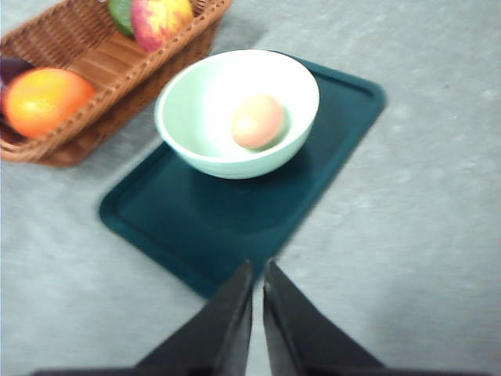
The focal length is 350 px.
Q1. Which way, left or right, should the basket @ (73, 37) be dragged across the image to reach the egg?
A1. right

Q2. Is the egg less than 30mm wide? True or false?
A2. false

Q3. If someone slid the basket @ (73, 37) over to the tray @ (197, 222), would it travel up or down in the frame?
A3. down

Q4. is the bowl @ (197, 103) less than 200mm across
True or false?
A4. true

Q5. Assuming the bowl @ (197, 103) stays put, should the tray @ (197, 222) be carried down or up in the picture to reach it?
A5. up

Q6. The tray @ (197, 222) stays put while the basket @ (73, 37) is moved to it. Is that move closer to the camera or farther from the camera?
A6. closer

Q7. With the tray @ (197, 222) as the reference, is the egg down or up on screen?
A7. up

